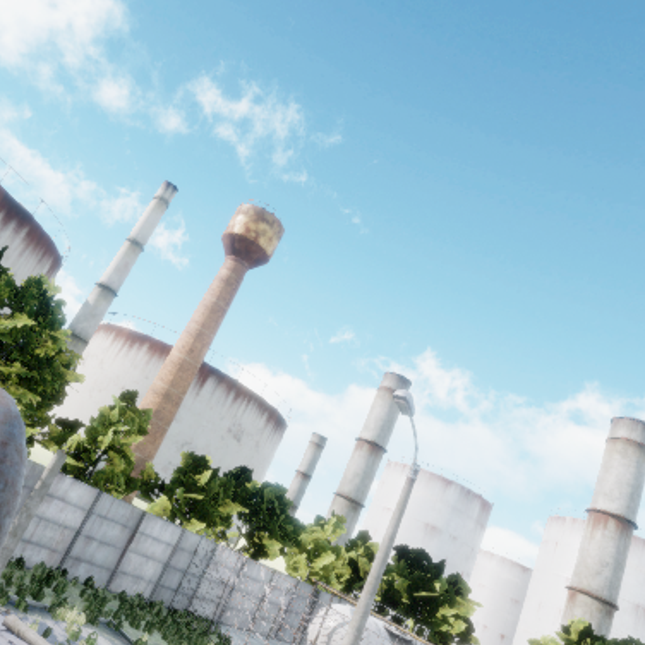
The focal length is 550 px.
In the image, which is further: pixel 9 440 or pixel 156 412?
pixel 156 412

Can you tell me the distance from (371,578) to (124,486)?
15.0m

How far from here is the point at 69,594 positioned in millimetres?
19969

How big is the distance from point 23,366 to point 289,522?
75.4 ft

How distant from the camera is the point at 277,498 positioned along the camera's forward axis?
3778cm

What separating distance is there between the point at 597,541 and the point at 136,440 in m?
72.5

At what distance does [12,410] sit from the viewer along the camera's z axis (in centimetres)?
342

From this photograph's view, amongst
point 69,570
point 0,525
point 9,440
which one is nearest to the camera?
point 0,525

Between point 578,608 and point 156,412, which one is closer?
point 156,412

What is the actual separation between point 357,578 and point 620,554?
50798 millimetres

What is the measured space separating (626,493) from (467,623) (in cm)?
4992

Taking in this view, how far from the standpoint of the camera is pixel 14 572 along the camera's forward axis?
1762 centimetres

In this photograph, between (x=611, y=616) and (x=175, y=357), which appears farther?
(x=611, y=616)

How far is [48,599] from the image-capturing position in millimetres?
18078

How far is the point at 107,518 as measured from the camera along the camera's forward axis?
75.3 ft

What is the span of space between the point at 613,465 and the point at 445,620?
5323 cm

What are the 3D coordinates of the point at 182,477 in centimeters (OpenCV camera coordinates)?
(-814, 890, 3044)

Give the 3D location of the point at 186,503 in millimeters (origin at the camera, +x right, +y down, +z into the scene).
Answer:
(-7712, 10054, 29559)

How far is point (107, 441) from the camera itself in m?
26.1

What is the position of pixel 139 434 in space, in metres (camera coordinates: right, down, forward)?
(-9.58, 5.85, 27.25)

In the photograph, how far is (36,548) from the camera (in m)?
20.4

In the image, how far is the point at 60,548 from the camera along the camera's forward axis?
21.2 meters

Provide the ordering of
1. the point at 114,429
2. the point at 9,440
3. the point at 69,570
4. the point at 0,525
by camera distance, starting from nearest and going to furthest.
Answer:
the point at 0,525
the point at 9,440
the point at 69,570
the point at 114,429
